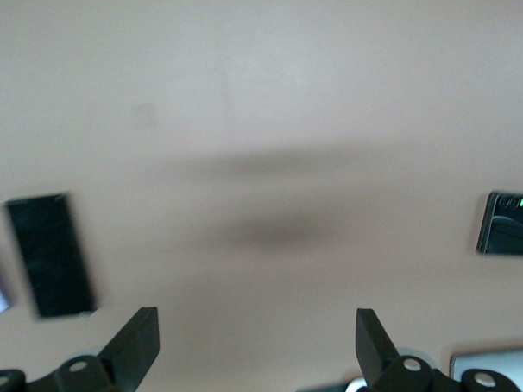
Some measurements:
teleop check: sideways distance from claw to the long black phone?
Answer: left by 0.267 m
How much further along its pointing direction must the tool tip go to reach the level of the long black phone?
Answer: 0.237 m
